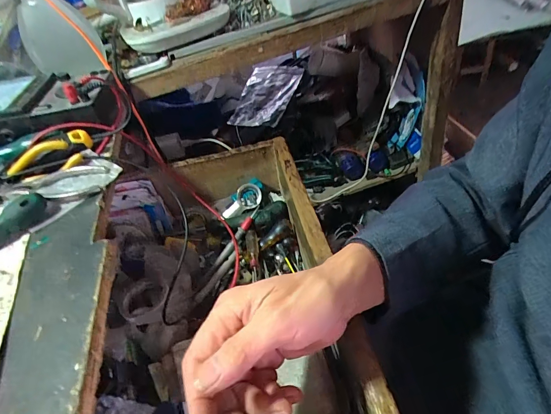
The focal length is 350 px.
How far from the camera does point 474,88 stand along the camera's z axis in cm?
165.4

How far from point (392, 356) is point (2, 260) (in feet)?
1.342

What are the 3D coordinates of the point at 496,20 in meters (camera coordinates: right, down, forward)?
(1.016, -0.856, 1.605)

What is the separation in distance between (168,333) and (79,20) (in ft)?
1.419

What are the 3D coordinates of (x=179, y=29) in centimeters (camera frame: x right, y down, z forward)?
(-13.9, -25.9, 50.7)

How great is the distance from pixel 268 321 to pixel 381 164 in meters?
0.699

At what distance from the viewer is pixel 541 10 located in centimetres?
156.3

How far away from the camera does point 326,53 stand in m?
0.879

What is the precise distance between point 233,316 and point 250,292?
0.020m

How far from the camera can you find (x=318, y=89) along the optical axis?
89.8cm

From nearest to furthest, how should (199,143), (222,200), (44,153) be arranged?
(44,153) → (222,200) → (199,143)

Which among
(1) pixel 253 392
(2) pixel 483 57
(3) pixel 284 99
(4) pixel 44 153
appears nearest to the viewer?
(1) pixel 253 392

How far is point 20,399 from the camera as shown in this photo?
21.9 cm

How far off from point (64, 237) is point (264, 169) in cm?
29.1

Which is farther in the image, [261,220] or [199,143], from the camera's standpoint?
[199,143]

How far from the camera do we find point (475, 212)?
33.9cm

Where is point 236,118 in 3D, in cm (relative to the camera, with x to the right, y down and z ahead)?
(-9.8, -22.2, 87.6)

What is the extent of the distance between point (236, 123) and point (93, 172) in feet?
1.795

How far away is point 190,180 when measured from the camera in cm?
51.3

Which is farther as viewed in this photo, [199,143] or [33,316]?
[199,143]

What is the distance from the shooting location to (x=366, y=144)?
0.845 meters

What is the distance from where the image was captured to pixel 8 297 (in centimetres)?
27.4

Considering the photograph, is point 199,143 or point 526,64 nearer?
point 199,143
